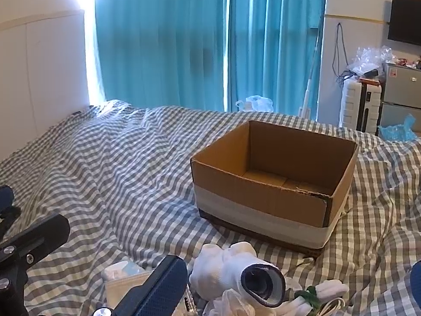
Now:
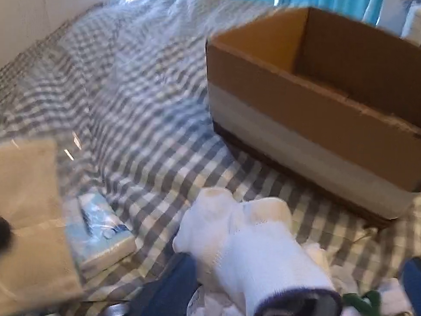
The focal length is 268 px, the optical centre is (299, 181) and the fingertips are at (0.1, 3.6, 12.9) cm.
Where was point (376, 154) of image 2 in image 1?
[295, 210]
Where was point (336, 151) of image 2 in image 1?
[274, 214]
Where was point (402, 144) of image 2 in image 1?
[307, 202]
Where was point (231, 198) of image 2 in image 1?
[220, 249]
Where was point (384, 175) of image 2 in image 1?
[304, 222]
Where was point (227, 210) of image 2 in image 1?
[219, 252]
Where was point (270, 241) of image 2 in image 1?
[244, 261]
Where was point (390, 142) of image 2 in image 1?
[300, 202]
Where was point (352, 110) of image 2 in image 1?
[277, 188]
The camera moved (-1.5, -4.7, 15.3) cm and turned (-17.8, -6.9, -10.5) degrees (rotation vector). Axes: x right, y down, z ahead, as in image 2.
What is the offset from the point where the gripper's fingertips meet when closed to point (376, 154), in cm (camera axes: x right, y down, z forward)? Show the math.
Same point in image 1: (295, 210)
Lens distortion: small
Without the rotation = (295, 210) rotated by (17.8, 6.9, 10.5) degrees = (330, 128)
Parallax in x = 330 − 376 = -46 px
Pixels from centre = 330 − 299 = 31 px
Depth = (focal length × move right − pixels from centre × move ahead) / parallax = (268 × (-1.5) − 31 × 15.3) / (-46) = (-402 − 474.3) / (-46) = -876.3 / (-46) = 19.1 cm
Right of the camera = (x − centre x) × depth / focal length = (376 − 299) × 19.1 / 268 = 5.5 cm
Down from the camera = (y − centre y) × depth / focal length = (154 − 181) × 19.1 / 268 = -1.9 cm
From the fingertips = (right, down, depth) − fingertips = (5.5, -1.9, 19.1) − (0.1, 3.6, 12.9) = (5.4, -5.5, 6.2) cm
Is that point where the fingertips would close? no
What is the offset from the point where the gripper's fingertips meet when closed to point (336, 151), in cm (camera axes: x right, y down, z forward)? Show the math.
Same point in image 1: (274, 214)
Lens distortion: small
Without the rotation = (274, 214) rotated by (17.8, 6.9, 10.5) degrees = (308, 128)
Parallax in x = 308 − 336 = -28 px
Pixels from centre = 308 − 299 = 9 px
Depth = (focal length × move right − pixels from centre × move ahead) / parallax = (268 × (-1.5) − 9 × 15.3) / (-28) = (-402 − 137.7) / (-28) = -539.7 / (-28) = 19.3 cm
Right of the camera = (x − centre x) × depth / focal length = (336 − 299) × 19.3 / 268 = 2.7 cm
Down from the camera = (y − centre y) × depth / focal length = (151 − 181) × 19.3 / 268 = -2.2 cm
From the fingertips = (right, down, depth) − fingertips = (2.7, -2.2, 19.3) − (0.1, 3.6, 12.9) = (2.6, -5.8, 6.4) cm
Is that point where the fingertips would close? no
